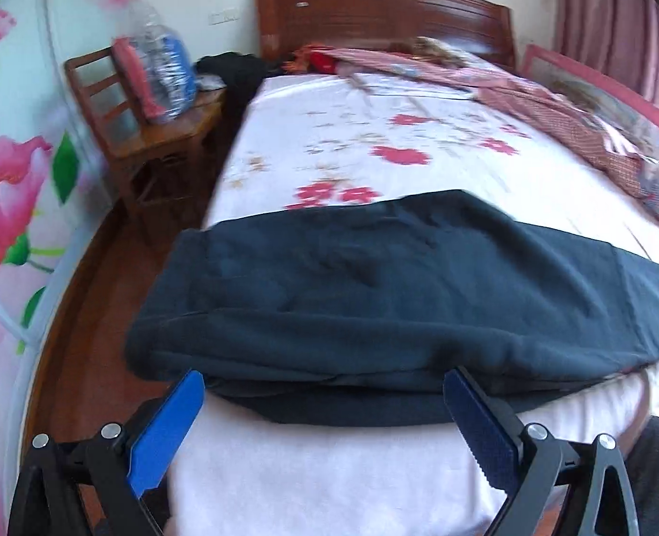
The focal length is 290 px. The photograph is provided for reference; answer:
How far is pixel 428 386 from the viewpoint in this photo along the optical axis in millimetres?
181

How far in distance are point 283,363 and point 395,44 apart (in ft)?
6.512

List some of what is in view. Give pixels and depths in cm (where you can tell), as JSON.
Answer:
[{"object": "bed", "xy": [322, 483], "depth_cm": 16.4}, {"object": "floral sheet", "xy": [394, 125], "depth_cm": 60.6}, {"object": "chair", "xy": [150, 131], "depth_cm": 87.4}, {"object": "big water bottle", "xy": [164, 64]}, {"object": "dark pants", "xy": [394, 293], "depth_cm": 22.6}, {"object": "wooden headboard", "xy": [385, 16]}]

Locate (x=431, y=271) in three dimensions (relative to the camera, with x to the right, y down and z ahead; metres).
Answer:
(0.089, 0.002, 0.245)

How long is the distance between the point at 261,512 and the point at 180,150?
94.1 centimetres

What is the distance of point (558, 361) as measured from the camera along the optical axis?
17.5 cm

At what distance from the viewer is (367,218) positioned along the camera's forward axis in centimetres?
30.3

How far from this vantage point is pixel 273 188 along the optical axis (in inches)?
16.09

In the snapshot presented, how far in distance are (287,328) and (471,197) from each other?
252 millimetres

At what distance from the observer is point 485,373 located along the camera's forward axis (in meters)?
0.175

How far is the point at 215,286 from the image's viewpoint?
0.222 meters

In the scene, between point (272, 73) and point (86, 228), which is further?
point (272, 73)

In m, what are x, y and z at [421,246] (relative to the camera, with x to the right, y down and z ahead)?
(0.088, -0.022, 0.270)

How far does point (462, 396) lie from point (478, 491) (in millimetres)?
155

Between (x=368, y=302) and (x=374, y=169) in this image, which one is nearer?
(x=368, y=302)

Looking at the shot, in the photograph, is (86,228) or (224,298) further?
(86,228)

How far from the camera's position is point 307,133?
568mm

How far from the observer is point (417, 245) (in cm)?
27.2
